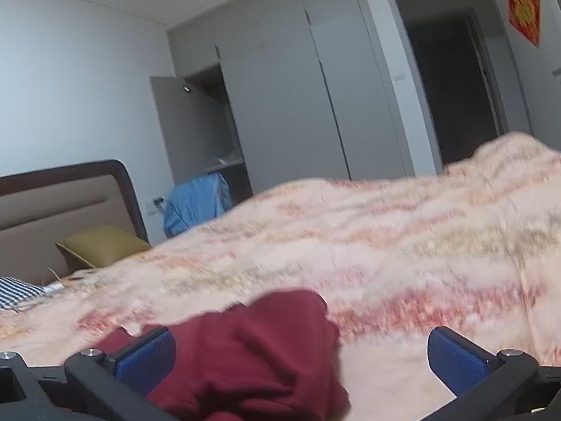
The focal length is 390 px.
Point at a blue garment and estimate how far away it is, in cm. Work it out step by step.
Position in the image: (196, 202)
Edge pixels: (164, 215), (227, 187)
Apparent size = √((227 - 164)² + (215 - 187)²) = 69 px
Physical size ≈ 53.8 cm
Distance = focal length · physical size / apparent size = 390 · 53.8 / 69 = 304.1 cm
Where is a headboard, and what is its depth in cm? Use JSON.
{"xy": [36, 213], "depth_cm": 159.7}
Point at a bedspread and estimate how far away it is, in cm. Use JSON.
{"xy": [548, 253], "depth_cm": 41.1}
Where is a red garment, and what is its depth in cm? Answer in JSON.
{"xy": [254, 369], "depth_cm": 28.7}
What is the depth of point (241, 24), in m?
2.98
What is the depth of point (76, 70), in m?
2.21
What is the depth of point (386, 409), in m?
0.25
